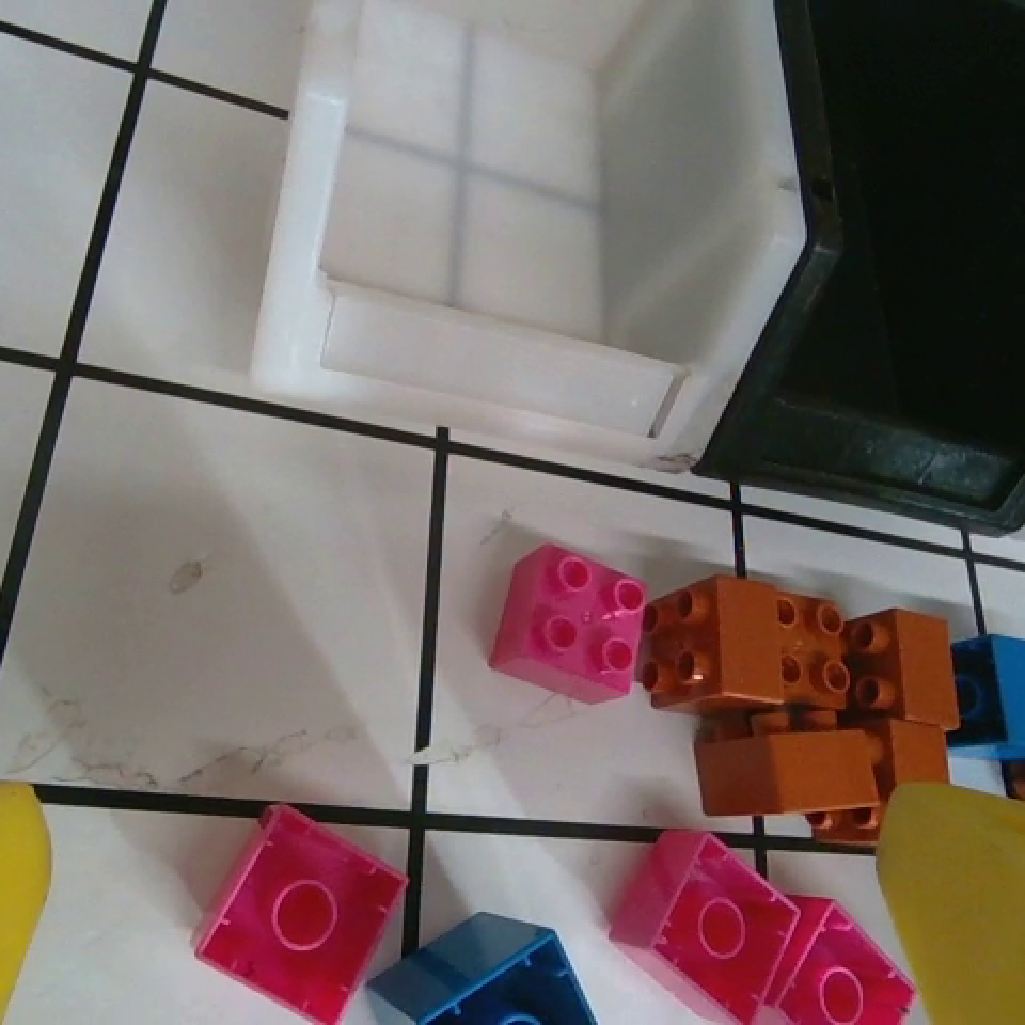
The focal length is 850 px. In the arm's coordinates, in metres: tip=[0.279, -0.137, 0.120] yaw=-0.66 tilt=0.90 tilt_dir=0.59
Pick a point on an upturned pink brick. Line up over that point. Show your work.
Upturned pink brick: at (300, 915)
Spot straight below the gripper: (292, 835)
Gap right in the image ~ 0.003 m
Gap up in the image ~ -0.015 m
Image right, in the arm's axes = (cos(yaw), sin(yaw)) = (cos(-0.66), sin(-0.66)) = (0.790, -0.613)
Image up, in the arm's axes = (-sin(yaw), cos(yaw)) = (0.613, 0.790)
Move = gap right * image right + gap up * image up = 0.003 * (0.790, -0.613) + (-0.015) * (0.613, 0.790) = (-0.007, -0.014) m
New position = tip + move = (0.279, -0.137) + (-0.007, -0.014) = (0.272, -0.151) m
Length of the move = sqrt((-0.007)**2 + (-0.014)**2) = 0.016 m
Lined up to begin with (within 0.02 m)? 0.016 < 0.02, so yes
